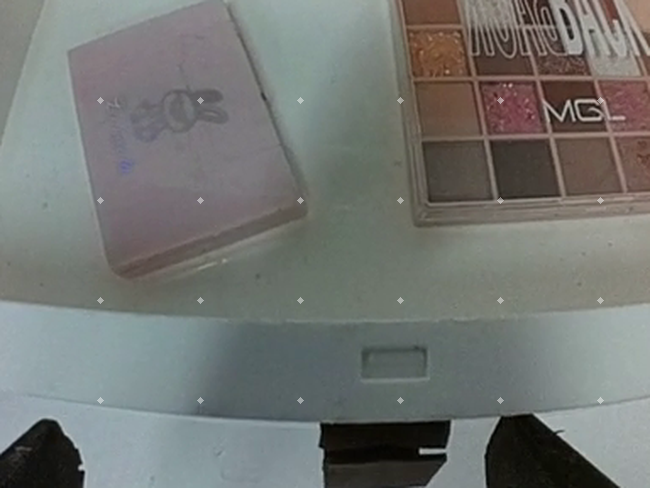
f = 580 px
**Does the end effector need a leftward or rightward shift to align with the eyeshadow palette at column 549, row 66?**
right

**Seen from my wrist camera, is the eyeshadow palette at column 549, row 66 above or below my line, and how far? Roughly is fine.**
0.04m up

